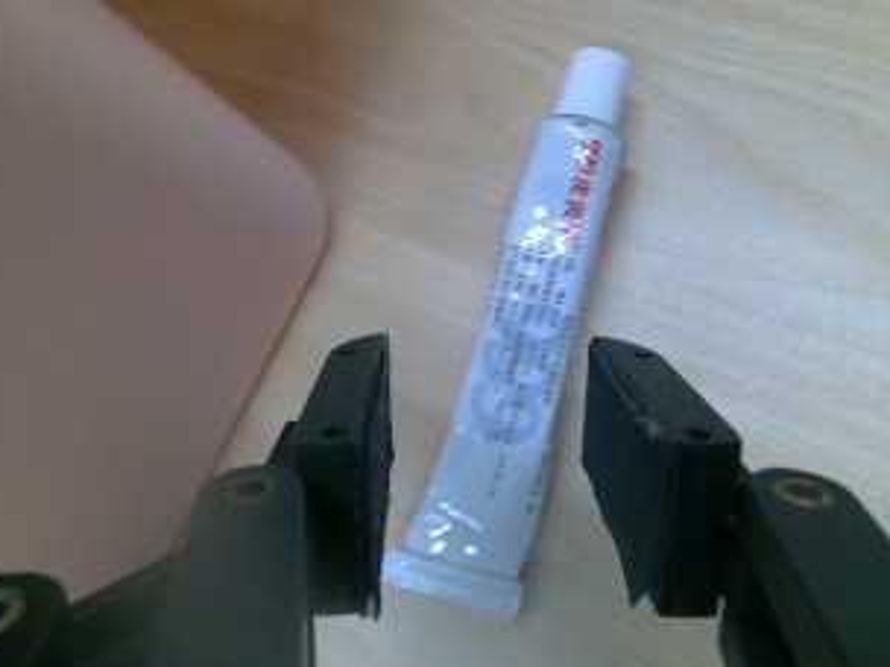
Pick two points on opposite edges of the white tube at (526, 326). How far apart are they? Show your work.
Real span ≈ 13.3 cm
Edge pixels: (448, 598), (607, 50)
Apparent span = √((607 − 448)² + (598 − 50)²) = 571 px
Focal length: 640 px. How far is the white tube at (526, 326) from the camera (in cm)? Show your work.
Distance from the camera = focal length × real span ÷ apparent span = 640 × 13.3 ÷ 571 = 14.9 cm
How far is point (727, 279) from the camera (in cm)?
14.5
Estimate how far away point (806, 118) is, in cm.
14.3
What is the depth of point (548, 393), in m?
0.146
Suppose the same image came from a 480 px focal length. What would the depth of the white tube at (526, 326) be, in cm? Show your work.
Distance from the camera = focal length × real span ÷ apparent span = 480 × 13.3 ÷ 571 = 11.2 cm
